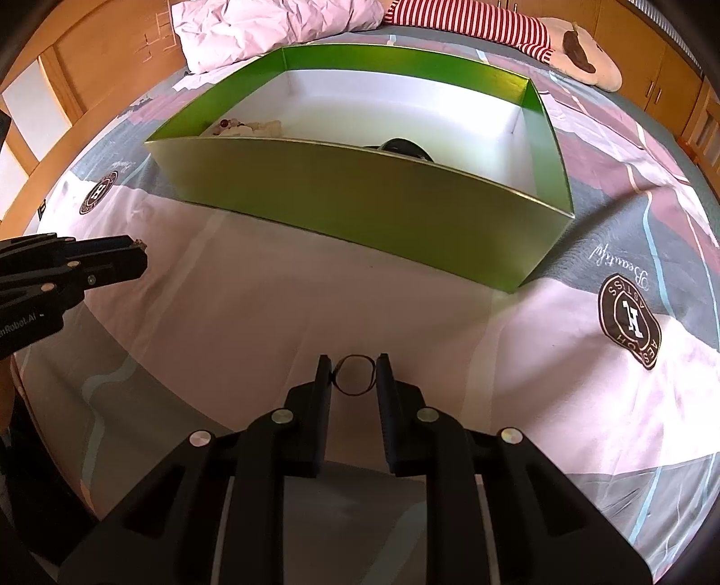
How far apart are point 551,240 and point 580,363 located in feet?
0.290

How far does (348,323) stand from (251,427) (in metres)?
0.087

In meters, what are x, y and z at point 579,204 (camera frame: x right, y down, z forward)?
(0.207, -0.082, 0.184)

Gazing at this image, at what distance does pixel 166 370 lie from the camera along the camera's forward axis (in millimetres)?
141

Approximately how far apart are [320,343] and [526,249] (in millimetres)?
116

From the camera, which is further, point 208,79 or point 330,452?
point 208,79

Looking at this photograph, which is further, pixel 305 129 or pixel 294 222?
pixel 305 129

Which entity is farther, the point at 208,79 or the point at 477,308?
the point at 208,79

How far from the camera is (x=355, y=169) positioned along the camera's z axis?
11.7 cm

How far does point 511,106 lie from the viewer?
19.9 cm

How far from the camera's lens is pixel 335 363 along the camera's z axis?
14.0 cm

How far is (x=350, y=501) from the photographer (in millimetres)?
108

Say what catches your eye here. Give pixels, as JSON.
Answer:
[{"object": "thin dark ring", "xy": [356, 376]}]

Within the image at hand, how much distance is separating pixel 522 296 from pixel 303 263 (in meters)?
0.138

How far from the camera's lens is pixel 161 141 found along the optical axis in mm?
139

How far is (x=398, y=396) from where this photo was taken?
0.090 metres

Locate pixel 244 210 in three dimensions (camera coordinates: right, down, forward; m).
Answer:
(-0.082, -0.061, 0.186)

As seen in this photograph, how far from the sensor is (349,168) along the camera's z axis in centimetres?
11.7
